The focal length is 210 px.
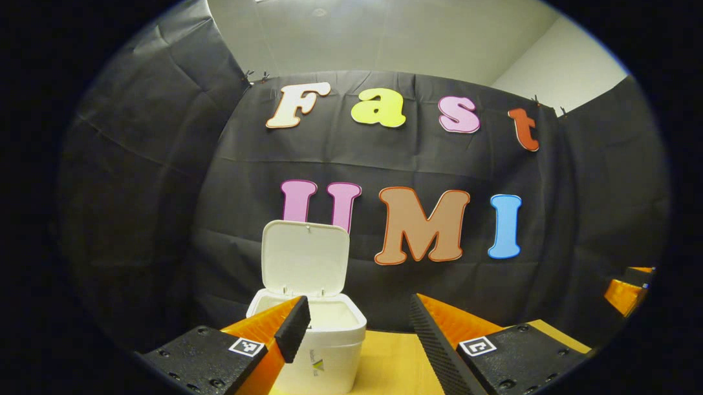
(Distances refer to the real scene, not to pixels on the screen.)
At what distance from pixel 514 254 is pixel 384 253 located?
20.17 inches

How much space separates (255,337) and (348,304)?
363 millimetres

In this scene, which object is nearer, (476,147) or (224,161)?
(476,147)

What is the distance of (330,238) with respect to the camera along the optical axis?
433 millimetres

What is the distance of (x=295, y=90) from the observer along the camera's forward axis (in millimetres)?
865

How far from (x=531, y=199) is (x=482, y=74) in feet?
5.42

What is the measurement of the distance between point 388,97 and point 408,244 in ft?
2.24

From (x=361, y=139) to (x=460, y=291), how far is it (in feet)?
2.52

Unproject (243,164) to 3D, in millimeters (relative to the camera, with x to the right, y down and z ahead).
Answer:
(-470, -163, 791)

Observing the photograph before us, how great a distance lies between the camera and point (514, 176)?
608 millimetres

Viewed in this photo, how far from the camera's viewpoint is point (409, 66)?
154.1 cm

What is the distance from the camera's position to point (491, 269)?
587 millimetres

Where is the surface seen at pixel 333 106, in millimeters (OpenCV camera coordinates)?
(-84, -452, 811)

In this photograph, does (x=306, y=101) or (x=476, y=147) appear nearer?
(x=476, y=147)

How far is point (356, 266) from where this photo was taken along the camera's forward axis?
0.69m

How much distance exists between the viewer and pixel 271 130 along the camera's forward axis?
2.707 ft

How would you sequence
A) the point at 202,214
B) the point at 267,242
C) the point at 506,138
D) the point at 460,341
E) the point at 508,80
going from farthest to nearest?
the point at 508,80 > the point at 202,214 > the point at 506,138 > the point at 267,242 > the point at 460,341

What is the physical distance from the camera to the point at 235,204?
753mm

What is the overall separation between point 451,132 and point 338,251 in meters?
0.66

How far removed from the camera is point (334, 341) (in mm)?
254

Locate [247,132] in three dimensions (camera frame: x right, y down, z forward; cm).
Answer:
(-49.3, -34.9, 83.0)

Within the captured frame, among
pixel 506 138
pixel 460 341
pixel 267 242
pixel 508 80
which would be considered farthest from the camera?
pixel 508 80

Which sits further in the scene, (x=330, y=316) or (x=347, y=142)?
(x=347, y=142)
